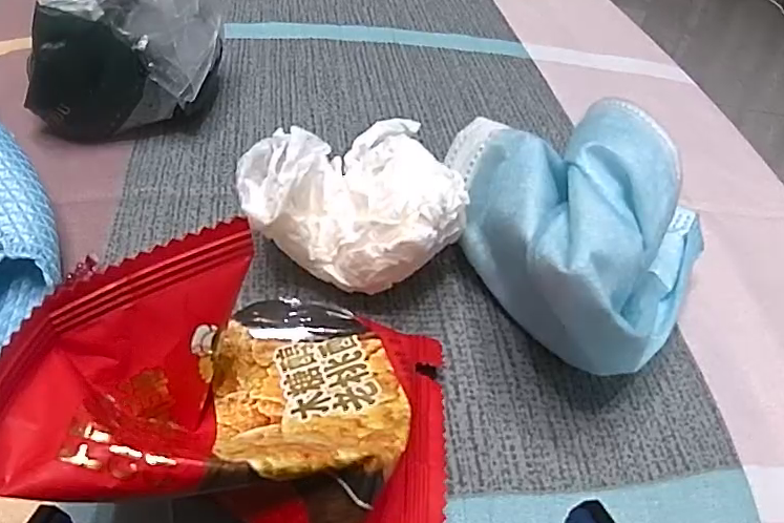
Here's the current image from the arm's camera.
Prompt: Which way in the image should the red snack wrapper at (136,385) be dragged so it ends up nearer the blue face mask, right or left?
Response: right

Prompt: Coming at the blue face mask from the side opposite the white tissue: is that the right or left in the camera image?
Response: right

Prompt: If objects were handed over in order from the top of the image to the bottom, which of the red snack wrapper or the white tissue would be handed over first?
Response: the white tissue

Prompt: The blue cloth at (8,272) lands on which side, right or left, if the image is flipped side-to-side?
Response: right

